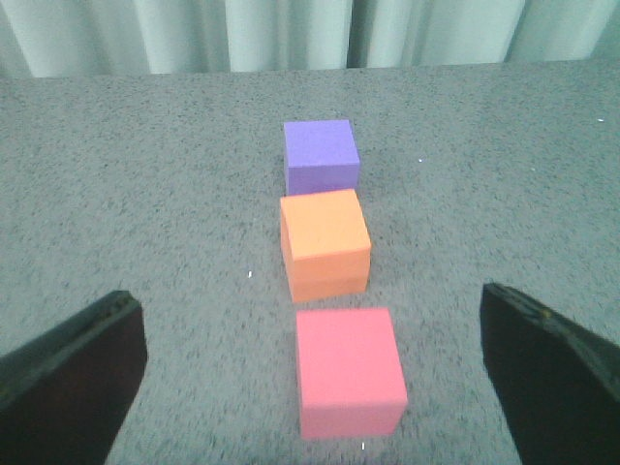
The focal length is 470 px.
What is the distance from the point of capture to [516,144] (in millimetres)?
511

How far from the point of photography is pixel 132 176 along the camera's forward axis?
458 millimetres

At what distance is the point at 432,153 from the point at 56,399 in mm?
468

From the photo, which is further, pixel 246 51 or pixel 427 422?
pixel 246 51

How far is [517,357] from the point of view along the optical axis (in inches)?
3.41

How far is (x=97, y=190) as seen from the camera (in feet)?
1.461

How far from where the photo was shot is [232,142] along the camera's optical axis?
1.631 feet

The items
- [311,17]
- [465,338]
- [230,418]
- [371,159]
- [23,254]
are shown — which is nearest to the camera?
[230,418]

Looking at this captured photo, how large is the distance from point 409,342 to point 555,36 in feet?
1.606

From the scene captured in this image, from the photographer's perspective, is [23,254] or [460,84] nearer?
[23,254]

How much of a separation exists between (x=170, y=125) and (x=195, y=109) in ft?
0.119

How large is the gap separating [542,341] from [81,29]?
1.987 feet

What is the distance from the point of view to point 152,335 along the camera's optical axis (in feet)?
1.147

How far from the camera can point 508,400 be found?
0.090 meters

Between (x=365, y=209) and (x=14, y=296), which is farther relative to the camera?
(x=365, y=209)

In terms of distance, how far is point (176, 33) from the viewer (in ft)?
1.819

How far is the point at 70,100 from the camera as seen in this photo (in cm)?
53.4

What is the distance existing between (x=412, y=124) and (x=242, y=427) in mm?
359

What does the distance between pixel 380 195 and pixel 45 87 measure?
40.3 centimetres

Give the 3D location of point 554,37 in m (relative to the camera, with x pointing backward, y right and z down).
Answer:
(-0.625, 0.318, -0.227)

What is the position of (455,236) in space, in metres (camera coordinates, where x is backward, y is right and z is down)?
(-0.423, 0.129, 0.023)

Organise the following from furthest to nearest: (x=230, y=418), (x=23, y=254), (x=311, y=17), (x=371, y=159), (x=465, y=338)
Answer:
(x=311, y=17) → (x=371, y=159) → (x=23, y=254) → (x=465, y=338) → (x=230, y=418)

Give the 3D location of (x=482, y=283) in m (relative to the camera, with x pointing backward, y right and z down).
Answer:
(-0.391, 0.141, 0.059)
